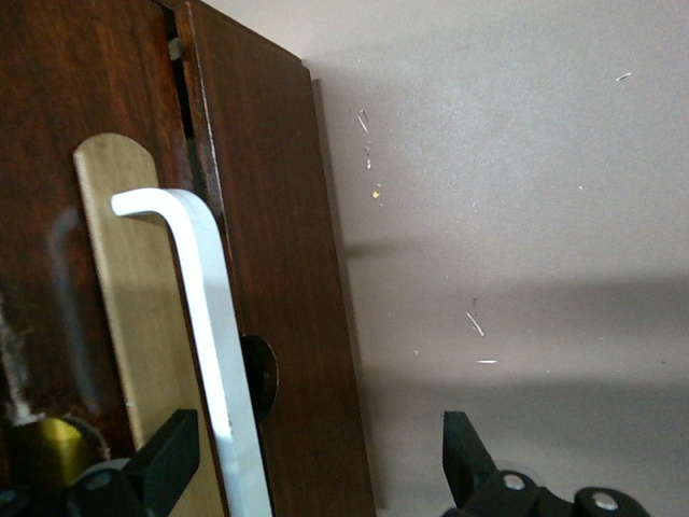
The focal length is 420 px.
Q: Distance of the spot at <194, 362> from camera < 10 cm?
A) No B) Yes
A: A
Q: How far does the spot at <209, 489> lie from the point of view of this shot?
A) 27.4 cm B) 47.8 cm C) 15.7 cm
A: C
Q: How far does the spot at <137, 380> lie from the point of view of this shot?
A) 7.1 cm B) 1.9 cm C) 3.6 cm D) 13.6 cm
A: D
Q: Estimate the depth separation of the spot at <411, 382> relative to the spot at <529, 484>.
A) 8.1 cm B) 16.9 cm
A: B
